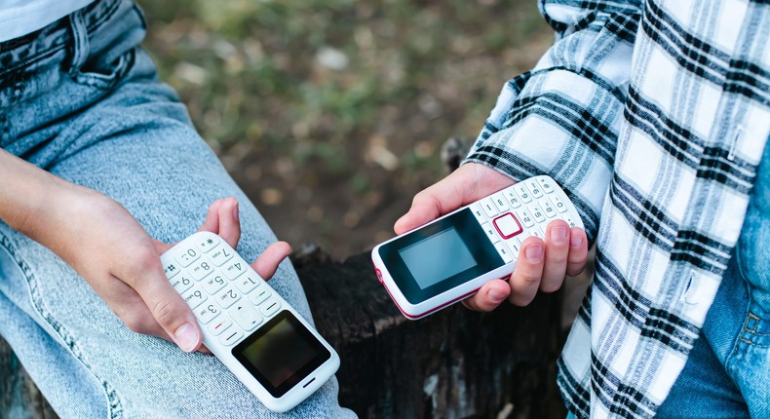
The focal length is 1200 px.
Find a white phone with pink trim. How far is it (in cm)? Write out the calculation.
Pixel: (469, 246)
Endpoints: (387, 290), (564, 193)
Size in the image = sqrt((564 - 387)^2 + (290 - 193)^2) = 202 px
Actual size ≈ 10.8 cm
Distance from the camera = focal length * actual size / size in the image = 1200 * 10.8 / 202 = 64.2 cm
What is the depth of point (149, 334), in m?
0.62
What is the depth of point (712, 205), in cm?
56.6
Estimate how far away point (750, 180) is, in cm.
55.6
